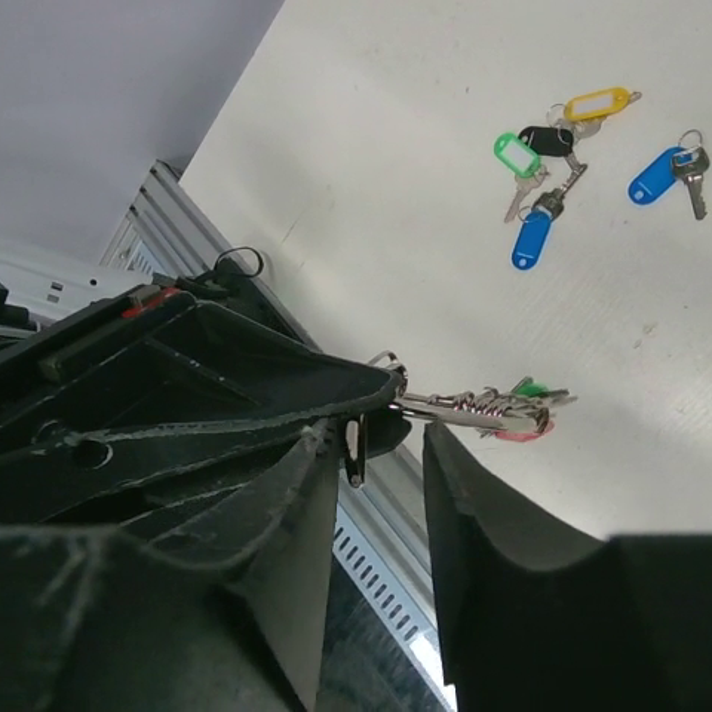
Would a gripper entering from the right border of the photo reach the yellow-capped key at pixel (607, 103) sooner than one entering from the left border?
yes
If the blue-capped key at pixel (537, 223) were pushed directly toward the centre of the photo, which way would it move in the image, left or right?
left
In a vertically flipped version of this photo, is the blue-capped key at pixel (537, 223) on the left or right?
right
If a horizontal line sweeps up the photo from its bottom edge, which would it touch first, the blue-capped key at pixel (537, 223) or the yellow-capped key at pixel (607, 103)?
the blue-capped key
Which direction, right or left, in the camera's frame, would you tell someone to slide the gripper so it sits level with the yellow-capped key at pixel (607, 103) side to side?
right
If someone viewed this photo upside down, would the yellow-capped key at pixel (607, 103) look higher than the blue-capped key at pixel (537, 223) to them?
no
